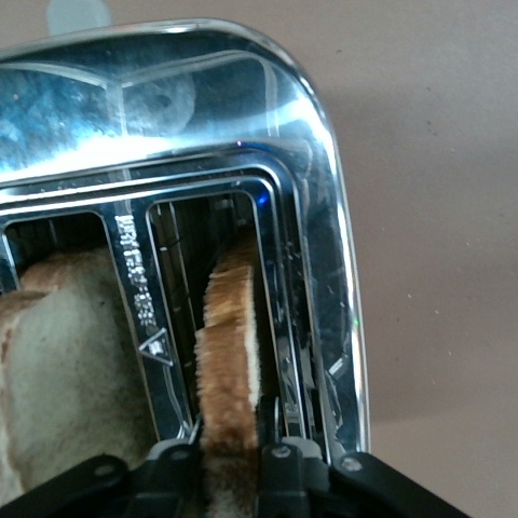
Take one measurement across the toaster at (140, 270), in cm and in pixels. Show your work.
Physical span: about 14.3 cm
Edge pixels: (117, 27), (157, 435)
Span in the image = sqrt((157 - 117)^2 + (435 - 27)^2) = 410 px
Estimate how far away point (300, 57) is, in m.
0.29
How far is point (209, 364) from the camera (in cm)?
12.5
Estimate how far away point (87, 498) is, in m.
0.10
